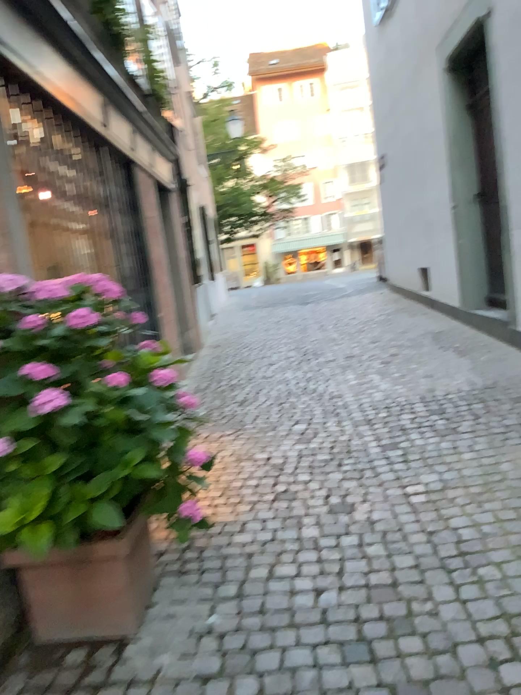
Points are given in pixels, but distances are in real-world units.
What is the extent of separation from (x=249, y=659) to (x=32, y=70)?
115 inches

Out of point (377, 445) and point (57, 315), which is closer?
point (57, 315)

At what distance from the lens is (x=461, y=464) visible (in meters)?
3.15

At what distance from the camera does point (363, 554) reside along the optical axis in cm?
246

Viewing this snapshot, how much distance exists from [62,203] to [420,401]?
282 cm

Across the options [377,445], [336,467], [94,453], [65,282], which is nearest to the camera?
[94,453]

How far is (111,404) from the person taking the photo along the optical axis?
6.50 feet

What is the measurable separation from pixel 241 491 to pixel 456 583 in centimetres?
135

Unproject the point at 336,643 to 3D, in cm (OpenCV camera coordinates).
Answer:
(26, 101, 194)

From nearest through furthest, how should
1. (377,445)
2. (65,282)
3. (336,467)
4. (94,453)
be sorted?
(94,453), (65,282), (336,467), (377,445)

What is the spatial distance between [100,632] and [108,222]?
10.2ft

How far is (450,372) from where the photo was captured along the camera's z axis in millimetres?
4918

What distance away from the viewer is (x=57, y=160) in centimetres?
339

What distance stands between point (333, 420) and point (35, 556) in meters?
2.87

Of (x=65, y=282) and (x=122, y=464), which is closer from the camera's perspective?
(x=122, y=464)

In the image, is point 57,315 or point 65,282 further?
point 65,282

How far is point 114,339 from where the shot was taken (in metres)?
2.25

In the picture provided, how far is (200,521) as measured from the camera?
9.50 feet

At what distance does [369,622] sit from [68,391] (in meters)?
1.30

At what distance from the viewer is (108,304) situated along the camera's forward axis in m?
2.38

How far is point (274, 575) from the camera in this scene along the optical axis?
7.79 ft

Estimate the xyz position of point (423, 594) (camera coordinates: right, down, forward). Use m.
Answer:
(0.60, 0.94, 2.14)

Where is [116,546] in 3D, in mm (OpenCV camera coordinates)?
(-502, 725, 2049)
